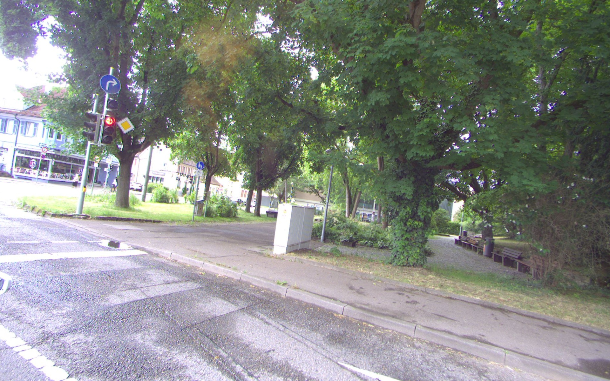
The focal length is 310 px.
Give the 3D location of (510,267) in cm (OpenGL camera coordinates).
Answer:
(933, -300, -1432)

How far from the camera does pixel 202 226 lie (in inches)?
572

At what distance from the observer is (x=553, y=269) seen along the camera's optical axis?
7.97m

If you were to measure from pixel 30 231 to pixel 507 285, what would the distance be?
1178cm

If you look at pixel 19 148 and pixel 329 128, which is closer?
pixel 329 128

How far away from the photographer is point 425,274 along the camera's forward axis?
7858mm

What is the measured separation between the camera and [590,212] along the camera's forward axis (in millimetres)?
7132

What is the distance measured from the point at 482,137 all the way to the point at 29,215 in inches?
508

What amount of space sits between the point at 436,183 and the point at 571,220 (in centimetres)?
299

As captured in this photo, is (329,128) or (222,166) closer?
(329,128)

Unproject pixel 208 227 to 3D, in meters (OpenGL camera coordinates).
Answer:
(-4.50, -1.26, -14.42)

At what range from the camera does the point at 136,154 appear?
15.6 metres

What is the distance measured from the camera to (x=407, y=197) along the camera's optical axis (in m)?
8.47

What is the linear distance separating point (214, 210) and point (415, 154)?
50.7 feet

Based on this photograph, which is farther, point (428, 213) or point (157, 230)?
point (157, 230)

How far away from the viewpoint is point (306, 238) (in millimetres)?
9922

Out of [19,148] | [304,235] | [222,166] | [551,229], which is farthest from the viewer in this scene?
[19,148]

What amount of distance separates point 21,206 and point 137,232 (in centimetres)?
542

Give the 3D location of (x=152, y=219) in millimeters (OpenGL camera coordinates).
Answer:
(-6488, -848, -13165)

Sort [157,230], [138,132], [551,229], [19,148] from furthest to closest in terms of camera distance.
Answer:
1. [19,148]
2. [138,132]
3. [157,230]
4. [551,229]

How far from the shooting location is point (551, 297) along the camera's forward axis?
23.7 ft

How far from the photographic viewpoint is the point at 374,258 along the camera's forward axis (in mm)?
10259

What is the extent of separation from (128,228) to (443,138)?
980 cm
